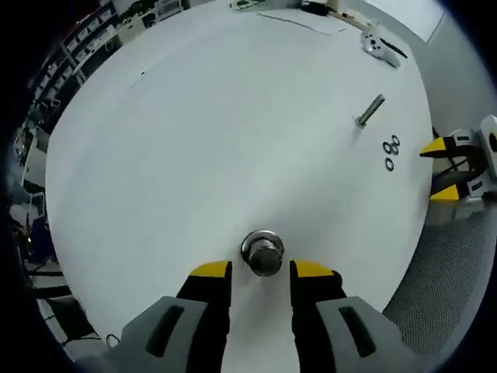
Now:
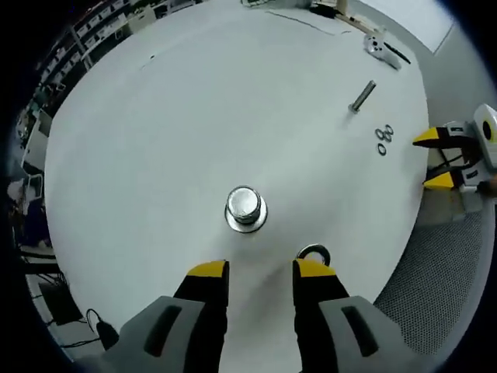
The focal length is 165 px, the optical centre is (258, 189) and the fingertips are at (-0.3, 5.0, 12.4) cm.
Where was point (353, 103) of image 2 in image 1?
[360, 117]
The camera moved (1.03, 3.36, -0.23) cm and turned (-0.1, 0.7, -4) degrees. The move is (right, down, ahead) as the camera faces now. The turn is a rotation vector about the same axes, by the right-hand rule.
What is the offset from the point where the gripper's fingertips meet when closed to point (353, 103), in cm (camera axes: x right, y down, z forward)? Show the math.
Match in image 1: (360, 117)
Lens distortion: too large to triangulate
Depth by eye ≈ 18.3 cm
Right of the camera ≈ 13.6 cm
Down from the camera ≈ -12.2 cm
Offset = (right, down, depth) - fingertips = (13.6, -12.2, 18.3) - (-0.3, 5.0, 12.4) = (13.9, -17.2, 5.9) cm
Between the fingers? no
